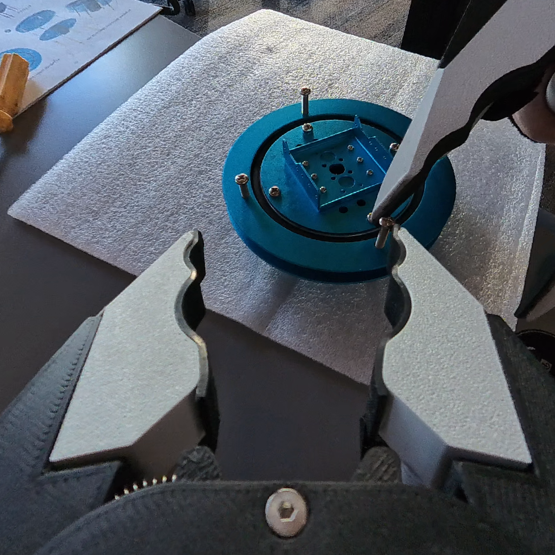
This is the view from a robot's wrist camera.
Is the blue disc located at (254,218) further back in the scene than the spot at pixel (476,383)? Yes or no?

Yes

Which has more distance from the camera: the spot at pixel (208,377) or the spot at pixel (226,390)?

The spot at pixel (226,390)

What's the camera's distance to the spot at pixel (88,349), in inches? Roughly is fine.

3 in

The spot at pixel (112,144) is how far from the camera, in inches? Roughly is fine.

10 in

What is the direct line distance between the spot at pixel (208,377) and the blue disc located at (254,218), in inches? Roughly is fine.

4 in

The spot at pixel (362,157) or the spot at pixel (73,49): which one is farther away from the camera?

The spot at pixel (73,49)

